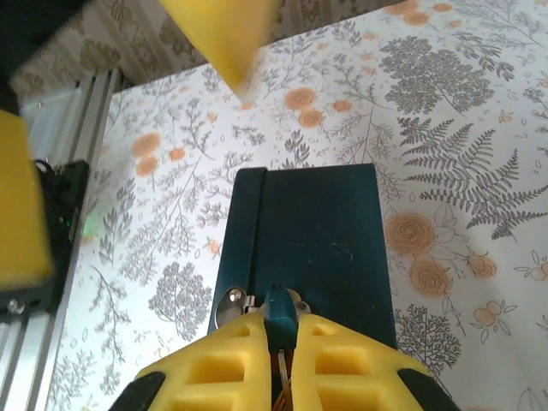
depth separation pixel (91, 331) to pixel (41, 107): 25.2 centimeters
spatial distance pixel (41, 107) to pixel (84, 367): 46.2 centimeters
pixel (408, 50) z-depth: 41.5 centimeters
distance camera to pixel (266, 345): 7.4 centimeters
more distant of pixel (84, 367) / pixel (134, 152): Pixel (134, 152)
sensor-to-pixel (467, 265) distance: 25.5 centimeters
